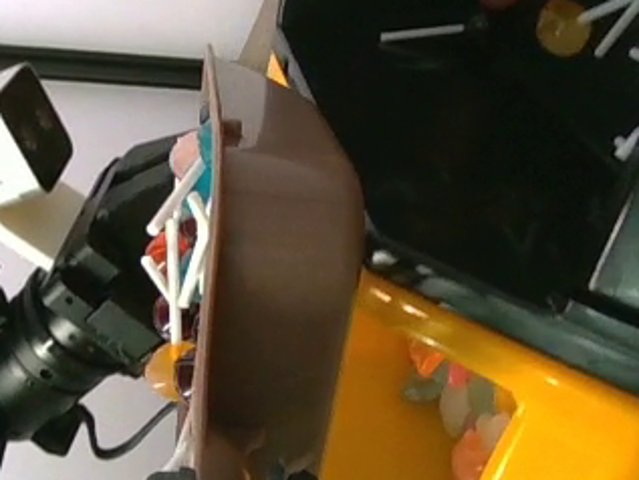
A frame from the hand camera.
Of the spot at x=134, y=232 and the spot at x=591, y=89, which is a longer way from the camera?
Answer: Measured from the camera, the farther of the spot at x=134, y=232 and the spot at x=591, y=89 is the spot at x=134, y=232.
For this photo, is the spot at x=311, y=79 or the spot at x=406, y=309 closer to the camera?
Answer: Between the spot at x=311, y=79 and the spot at x=406, y=309, the lens is nearest to the spot at x=406, y=309.
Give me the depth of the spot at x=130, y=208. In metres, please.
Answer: Along the camera's viewing axis, the spot at x=130, y=208 is 0.288 m out.
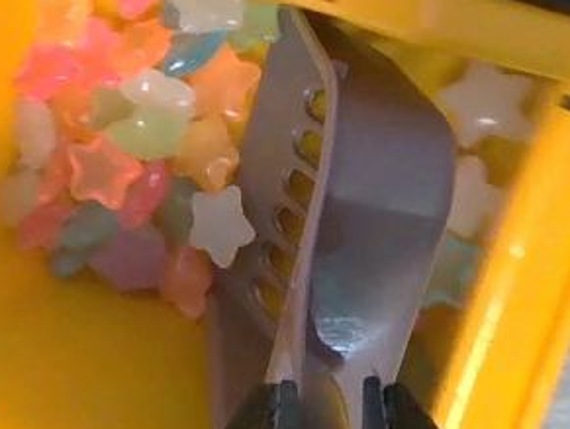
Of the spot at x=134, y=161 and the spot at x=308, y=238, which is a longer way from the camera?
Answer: Measured from the camera, the farther of the spot at x=134, y=161 and the spot at x=308, y=238 is the spot at x=134, y=161.
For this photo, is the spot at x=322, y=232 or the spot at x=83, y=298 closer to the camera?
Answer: Between the spot at x=322, y=232 and the spot at x=83, y=298, the lens is nearest to the spot at x=322, y=232.
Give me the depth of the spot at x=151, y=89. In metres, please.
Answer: Along the camera's viewing axis, the spot at x=151, y=89 is 0.202 m out.
